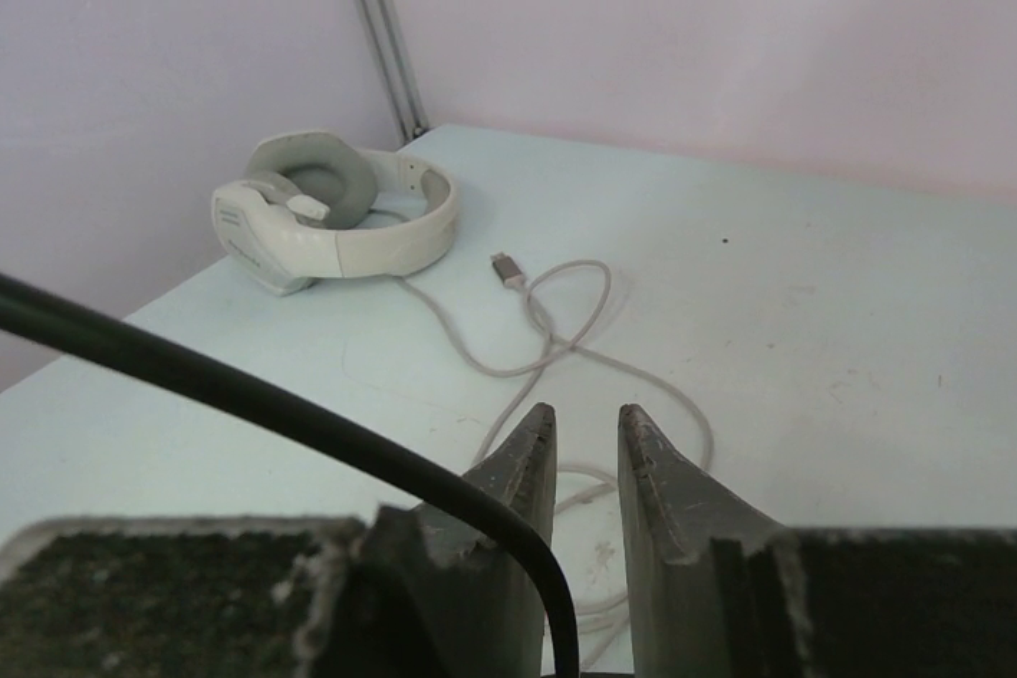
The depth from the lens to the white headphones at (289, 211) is 49cm.
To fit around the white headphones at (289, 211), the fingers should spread 20cm.
